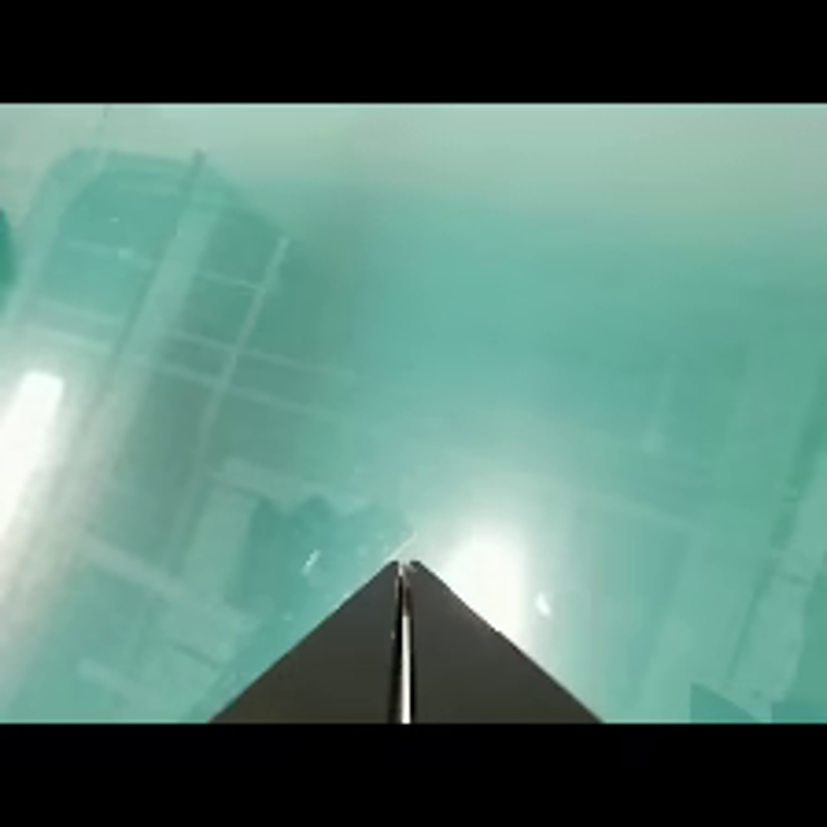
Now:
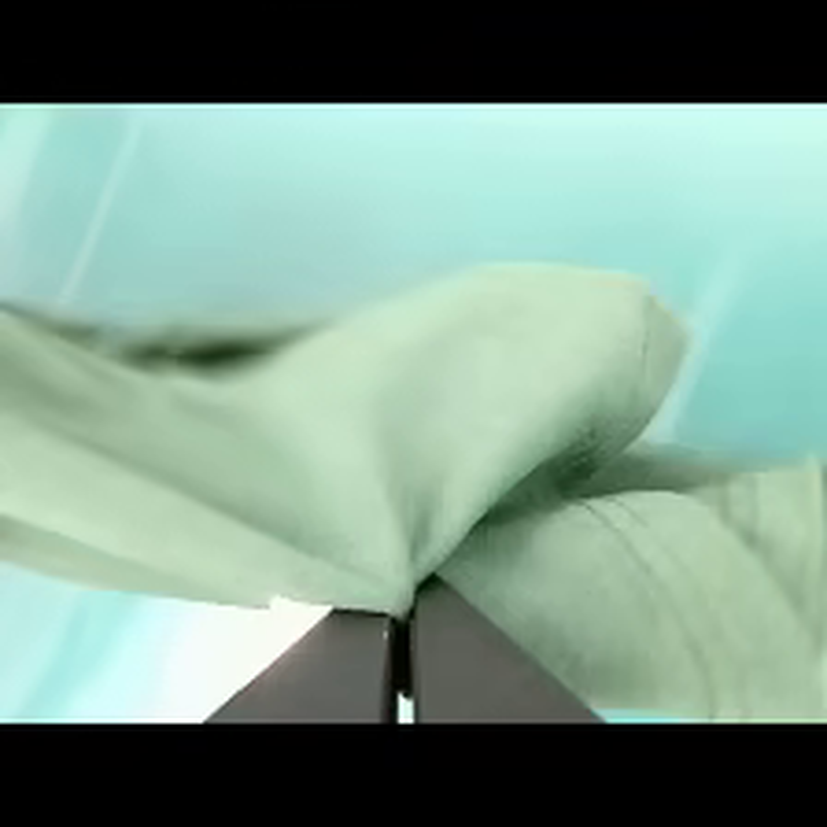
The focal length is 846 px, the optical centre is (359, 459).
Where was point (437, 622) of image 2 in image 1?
on the gripper
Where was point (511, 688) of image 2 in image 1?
on the gripper
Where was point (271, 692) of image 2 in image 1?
on the gripper
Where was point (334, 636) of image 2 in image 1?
on the gripper
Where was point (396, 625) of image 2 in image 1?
on the gripper
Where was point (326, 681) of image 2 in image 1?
on the gripper
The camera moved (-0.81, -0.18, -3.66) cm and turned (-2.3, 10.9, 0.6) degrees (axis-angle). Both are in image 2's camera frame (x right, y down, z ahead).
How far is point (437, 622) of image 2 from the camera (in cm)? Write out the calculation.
In image 1: it moves with the camera, so can't triangulate
Depth by eye ≈ 13.9 cm
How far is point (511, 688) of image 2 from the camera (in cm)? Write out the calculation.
In image 1: it moves with the camera, so can't triangulate
Depth by eye ≈ 11.4 cm
